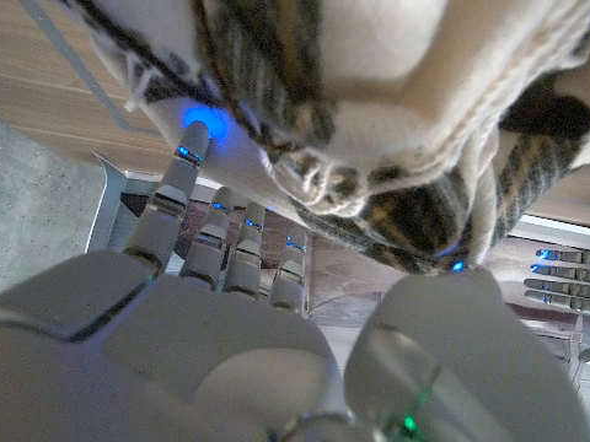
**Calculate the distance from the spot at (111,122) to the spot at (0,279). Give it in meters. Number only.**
0.375

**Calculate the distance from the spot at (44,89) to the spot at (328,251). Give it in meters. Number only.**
0.560

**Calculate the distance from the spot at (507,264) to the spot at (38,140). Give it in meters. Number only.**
1.120

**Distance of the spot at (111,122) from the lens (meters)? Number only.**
0.428

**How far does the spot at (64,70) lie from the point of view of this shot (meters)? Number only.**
0.313

